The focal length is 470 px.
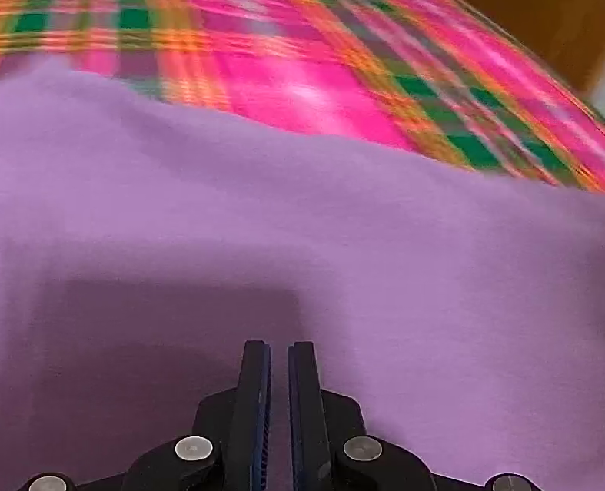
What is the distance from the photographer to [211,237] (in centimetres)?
16.2

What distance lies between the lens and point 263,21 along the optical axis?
343mm

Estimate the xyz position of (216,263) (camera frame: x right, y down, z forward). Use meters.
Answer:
(-0.028, 0.006, 0.155)

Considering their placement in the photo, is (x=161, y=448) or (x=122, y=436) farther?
(x=122, y=436)

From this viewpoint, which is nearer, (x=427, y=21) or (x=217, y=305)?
(x=217, y=305)

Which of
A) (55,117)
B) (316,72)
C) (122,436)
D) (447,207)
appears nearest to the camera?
(122,436)

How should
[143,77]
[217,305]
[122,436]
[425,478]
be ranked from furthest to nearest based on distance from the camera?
[143,77] → [217,305] → [122,436] → [425,478]

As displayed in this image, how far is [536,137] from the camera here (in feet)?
1.09

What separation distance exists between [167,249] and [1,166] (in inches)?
2.98

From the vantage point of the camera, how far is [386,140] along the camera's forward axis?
259 millimetres

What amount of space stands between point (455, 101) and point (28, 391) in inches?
12.85

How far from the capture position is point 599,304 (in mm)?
198

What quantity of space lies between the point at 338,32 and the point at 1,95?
0.28 meters

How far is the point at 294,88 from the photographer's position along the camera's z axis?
0.902 feet

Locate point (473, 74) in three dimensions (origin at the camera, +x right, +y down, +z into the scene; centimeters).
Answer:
(15.6, -15.3, 39.0)

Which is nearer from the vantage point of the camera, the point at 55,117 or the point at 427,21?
the point at 55,117

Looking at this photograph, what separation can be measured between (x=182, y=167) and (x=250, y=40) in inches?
6.91

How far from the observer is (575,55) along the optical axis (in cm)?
93.3

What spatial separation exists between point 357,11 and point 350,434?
0.44 meters

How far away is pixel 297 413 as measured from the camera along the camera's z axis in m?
0.09

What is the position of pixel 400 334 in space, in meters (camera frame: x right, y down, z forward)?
(0.034, 0.031, 0.159)

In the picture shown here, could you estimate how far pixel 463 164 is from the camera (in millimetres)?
265

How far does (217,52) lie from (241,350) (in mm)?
216
